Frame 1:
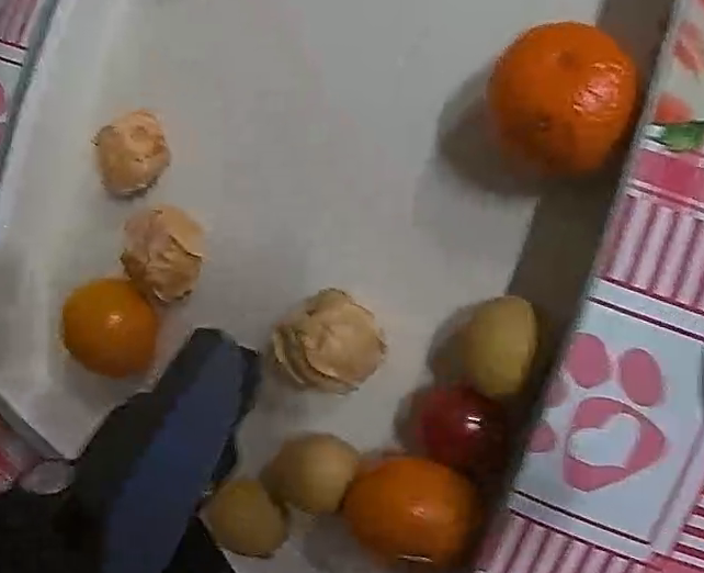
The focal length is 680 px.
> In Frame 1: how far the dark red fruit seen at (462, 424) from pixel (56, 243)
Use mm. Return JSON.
{"value_mm": 183}
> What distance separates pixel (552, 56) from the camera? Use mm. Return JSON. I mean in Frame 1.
{"value_mm": 147}
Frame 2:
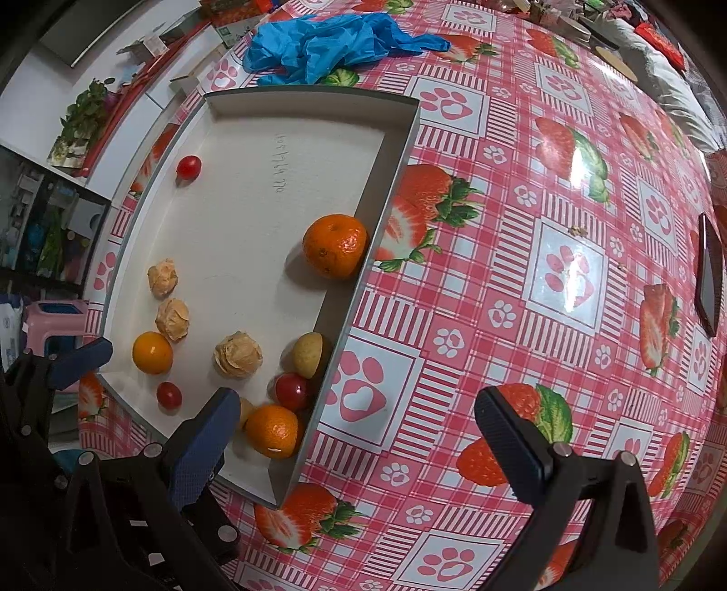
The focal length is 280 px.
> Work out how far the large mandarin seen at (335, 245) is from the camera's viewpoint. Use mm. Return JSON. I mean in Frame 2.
{"value_mm": 148}
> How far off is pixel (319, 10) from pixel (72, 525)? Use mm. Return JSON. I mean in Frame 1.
{"value_mm": 177}
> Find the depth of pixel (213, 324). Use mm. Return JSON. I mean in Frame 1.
{"value_mm": 229}
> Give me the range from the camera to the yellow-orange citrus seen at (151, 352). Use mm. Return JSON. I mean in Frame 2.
{"value_mm": 168}
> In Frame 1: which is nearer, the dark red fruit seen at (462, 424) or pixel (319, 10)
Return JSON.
{"value": "dark red fruit seen at (462, 424)"}
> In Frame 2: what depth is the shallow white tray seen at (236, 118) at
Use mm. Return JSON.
{"value_mm": 211}
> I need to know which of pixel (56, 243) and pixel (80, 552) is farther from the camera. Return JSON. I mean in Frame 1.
{"value": "pixel (56, 243)"}
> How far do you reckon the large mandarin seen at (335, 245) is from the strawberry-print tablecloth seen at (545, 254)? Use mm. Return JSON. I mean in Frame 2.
{"value_mm": 148}
